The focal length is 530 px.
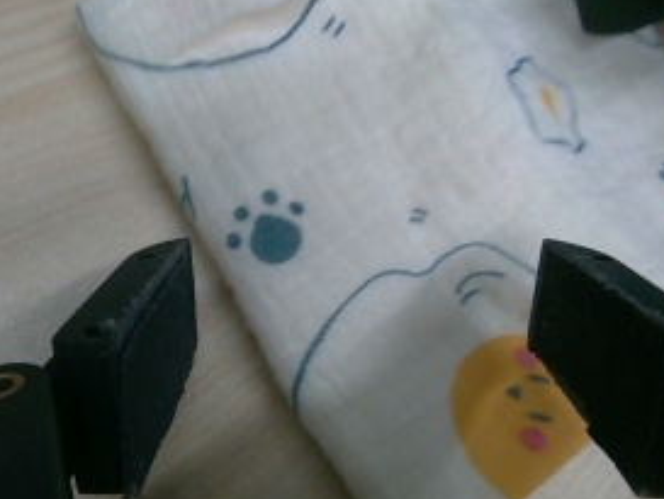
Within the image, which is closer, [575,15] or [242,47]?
[242,47]

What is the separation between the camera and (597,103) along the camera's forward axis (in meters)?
0.147

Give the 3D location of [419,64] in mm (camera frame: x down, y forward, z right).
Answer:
(-45, 127, 21)

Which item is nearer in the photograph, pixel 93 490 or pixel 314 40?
pixel 93 490

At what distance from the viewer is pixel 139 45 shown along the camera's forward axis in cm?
11.7

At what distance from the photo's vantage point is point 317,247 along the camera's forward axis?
0.109 m

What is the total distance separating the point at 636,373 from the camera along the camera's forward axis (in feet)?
0.234

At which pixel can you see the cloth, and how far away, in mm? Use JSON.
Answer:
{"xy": [412, 181], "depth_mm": 120}

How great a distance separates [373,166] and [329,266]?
26 mm

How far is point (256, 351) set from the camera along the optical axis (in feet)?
0.361

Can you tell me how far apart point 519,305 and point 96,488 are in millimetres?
88

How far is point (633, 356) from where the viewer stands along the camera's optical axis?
7.2 cm

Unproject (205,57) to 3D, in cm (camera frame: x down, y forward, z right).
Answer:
(-4.3, 11.8, -2.9)

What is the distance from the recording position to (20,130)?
115 mm

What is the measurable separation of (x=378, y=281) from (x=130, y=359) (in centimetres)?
5.8

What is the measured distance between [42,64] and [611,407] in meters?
0.135

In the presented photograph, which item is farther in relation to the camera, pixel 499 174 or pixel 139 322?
pixel 499 174

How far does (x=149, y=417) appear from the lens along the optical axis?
0.071m
